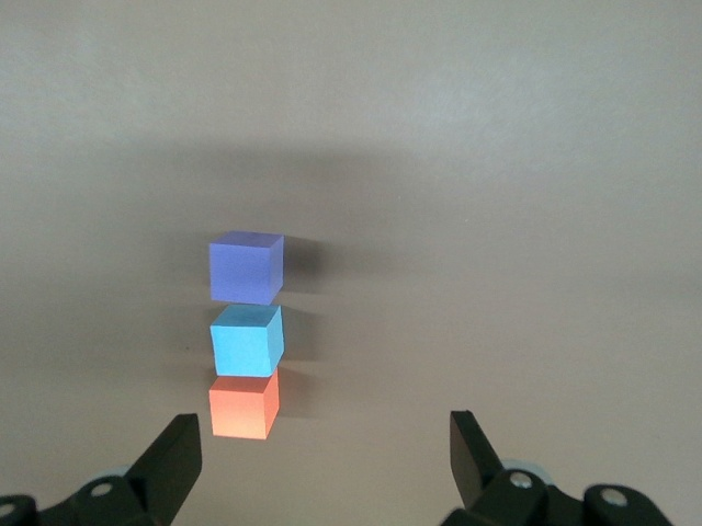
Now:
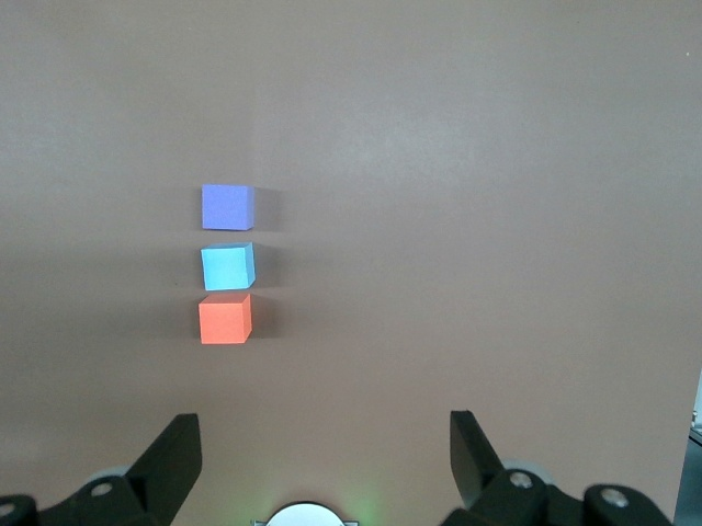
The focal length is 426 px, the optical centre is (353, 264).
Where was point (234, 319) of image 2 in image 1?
[253, 410]
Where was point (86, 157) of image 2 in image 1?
[71, 189]
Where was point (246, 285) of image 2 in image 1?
[267, 372]
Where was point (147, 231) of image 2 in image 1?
[150, 284]
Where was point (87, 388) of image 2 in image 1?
[93, 451]
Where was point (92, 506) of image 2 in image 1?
on the gripper
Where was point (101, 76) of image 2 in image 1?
[82, 82]
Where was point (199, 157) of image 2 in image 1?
[211, 193]
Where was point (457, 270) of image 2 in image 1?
[558, 355]
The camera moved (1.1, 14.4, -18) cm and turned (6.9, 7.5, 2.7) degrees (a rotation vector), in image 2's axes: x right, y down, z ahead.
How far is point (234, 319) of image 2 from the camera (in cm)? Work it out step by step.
In image 1: (253, 410)
Lens distortion: small
With the camera's turn undone = (253, 410) rotated by (-6.9, -7.5, -2.7) degrees = (194, 484)
Disparity in y = 484 − 319 = 165 px
Pixels from centre = 484 − 264 = 220 px
Depth = (focal length × move down − pixels from centre × move ahead) / disparity = (426 × 14.4 − 220 × (-18)) / 165 = (6134.4 − (-3960)) / 165 = 10094.4 / 165 = 61.2 cm
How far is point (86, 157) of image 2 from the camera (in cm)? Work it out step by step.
In image 1: (71, 189)
Lens distortion: small
With the camera's turn undone = (71, 189) rotated by (-6.9, -7.5, -2.7) degrees = (-15, 252)
Disparity in x = -15 − 86 = -101 px
Pixels from centre = -15 − 353 = -368 px
Depth = (focal length × move right − pixels from centre × move ahead) / disparity = (426 × 1.1 − (-368) × (-18)) / (-101) = (468.6 − 6624) / (-101) = -6155.4 / (-101) = 60.9 cm
